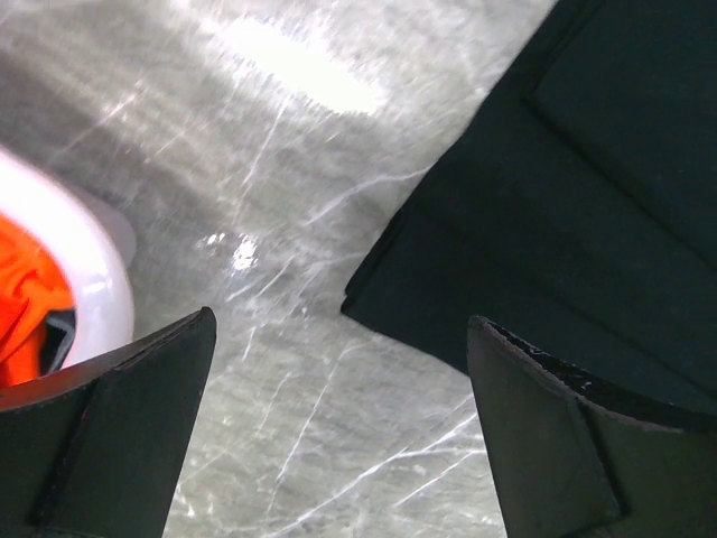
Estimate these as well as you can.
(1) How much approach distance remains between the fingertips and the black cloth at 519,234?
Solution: The black cloth at 519,234: 0.072 meters.
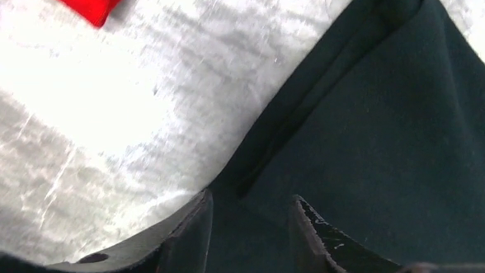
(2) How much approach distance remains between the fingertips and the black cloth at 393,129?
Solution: The black cloth at 393,129: 0.045 meters.
